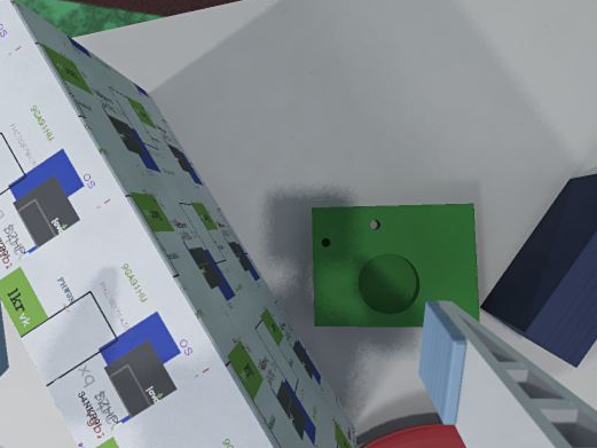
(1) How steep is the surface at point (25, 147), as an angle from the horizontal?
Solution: roughly 0 deg
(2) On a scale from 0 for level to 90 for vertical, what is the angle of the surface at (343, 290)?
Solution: roughly 0 deg
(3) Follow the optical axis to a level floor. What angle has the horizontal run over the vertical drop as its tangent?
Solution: roughly 5 deg
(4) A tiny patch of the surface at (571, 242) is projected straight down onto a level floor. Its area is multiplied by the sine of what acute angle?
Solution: roughly 0 deg
